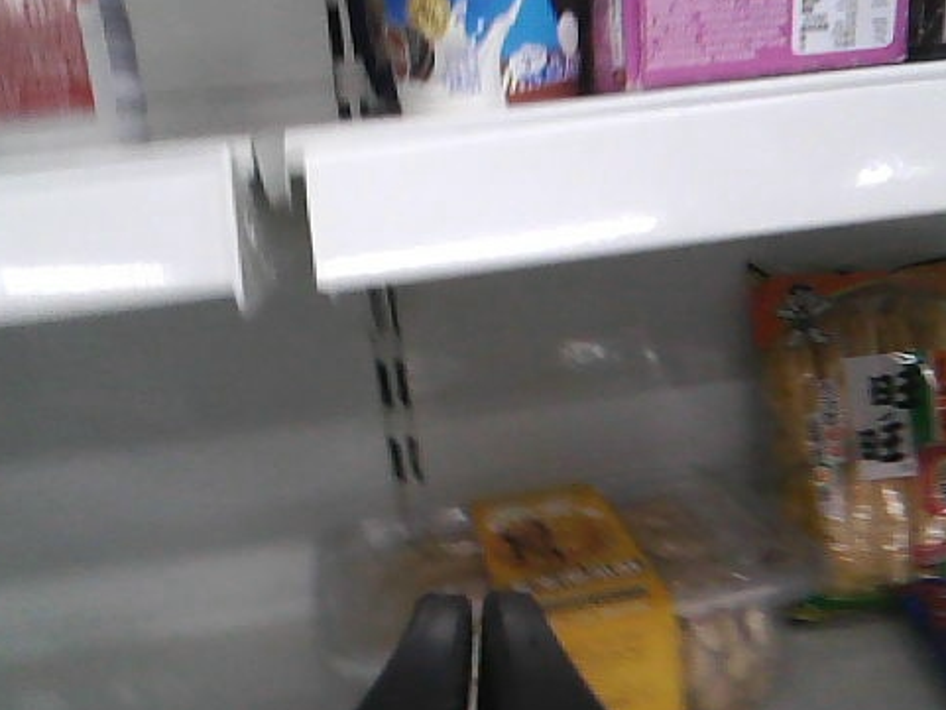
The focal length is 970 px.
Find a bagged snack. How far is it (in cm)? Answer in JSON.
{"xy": [882, 463], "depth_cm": 54.9}
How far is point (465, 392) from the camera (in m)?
0.61
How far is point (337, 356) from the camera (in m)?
0.60
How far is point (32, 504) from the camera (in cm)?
61.4
